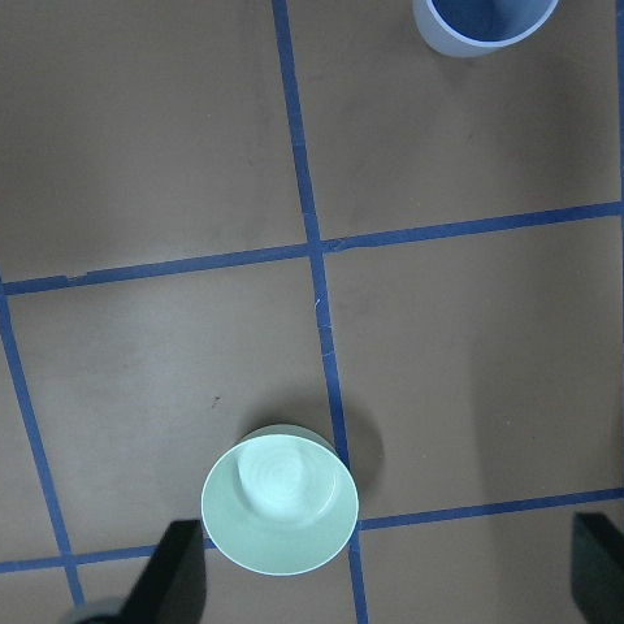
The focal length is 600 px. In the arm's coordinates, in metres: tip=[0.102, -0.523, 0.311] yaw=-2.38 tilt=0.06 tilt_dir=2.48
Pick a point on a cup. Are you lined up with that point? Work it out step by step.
Cup: pixel (280, 503)
Where the gripper would land: (351, 317)
Error right in the picture: about -0.063 m
Error up in the picture: about -0.159 m
Picture right, in the arm's axes = (cos(yaw), sin(yaw)) = (cos(-2.38), sin(-2.38)) = (-0.724, -0.690)
Picture up, in the arm's axes = (-sin(yaw), cos(yaw)) = (0.690, -0.724)
Move = error right * picture right + error up * picture up = -0.063 * (-0.724, -0.690) + (-0.159) * (0.690, -0.724) = (-0.064, 0.159) m
Goal = tip + move = (0.102, -0.523) + (-0.064, 0.159) = (0.038, -0.364) m
Distance to move = sqrt((-0.064)^2 + 0.159^2) = 0.171 m
Lined up (within 0.02 m)? 0.171 >= 0.02, so no
